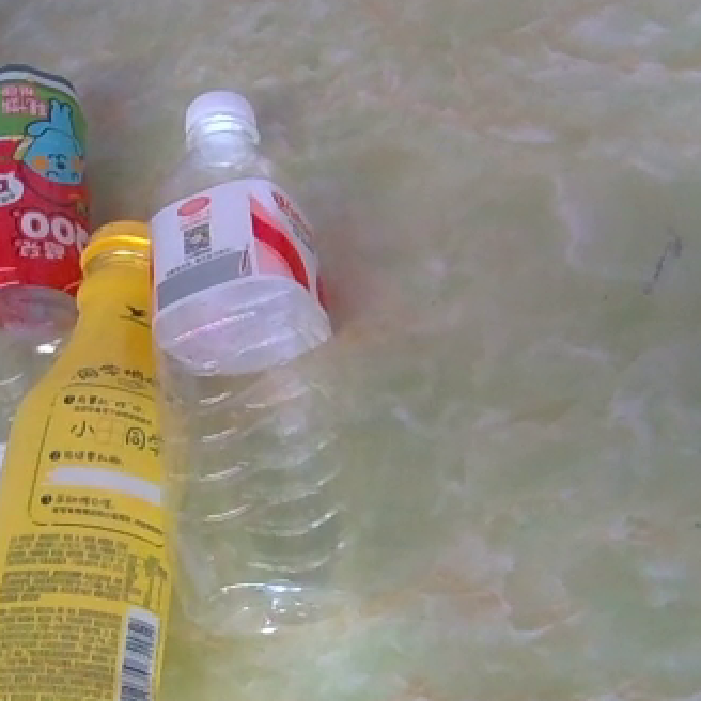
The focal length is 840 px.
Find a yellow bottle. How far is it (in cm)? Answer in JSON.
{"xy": [54, 682], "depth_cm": 24.2}
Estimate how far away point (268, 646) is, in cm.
29.6
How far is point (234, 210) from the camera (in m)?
0.315
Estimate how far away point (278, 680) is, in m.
0.288
